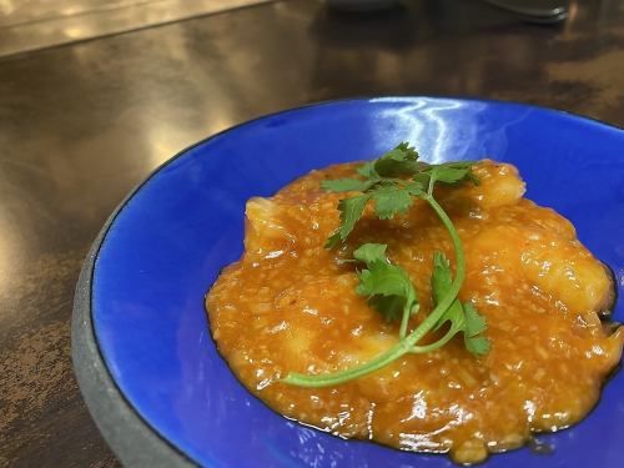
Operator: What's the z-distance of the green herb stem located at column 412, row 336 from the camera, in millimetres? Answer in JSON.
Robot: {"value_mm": 300}
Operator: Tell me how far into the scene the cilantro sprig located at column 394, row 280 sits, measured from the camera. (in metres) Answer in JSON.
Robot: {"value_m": 0.312}
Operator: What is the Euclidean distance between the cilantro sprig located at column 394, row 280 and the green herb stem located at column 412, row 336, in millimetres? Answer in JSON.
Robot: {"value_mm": 21}
